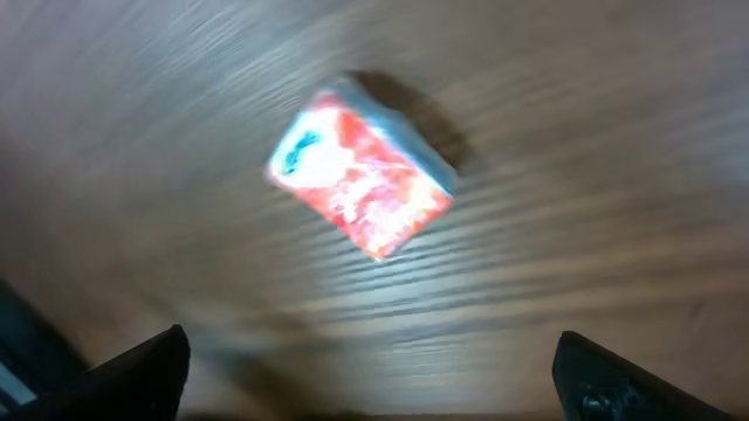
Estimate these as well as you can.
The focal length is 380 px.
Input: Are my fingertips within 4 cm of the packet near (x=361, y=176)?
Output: no
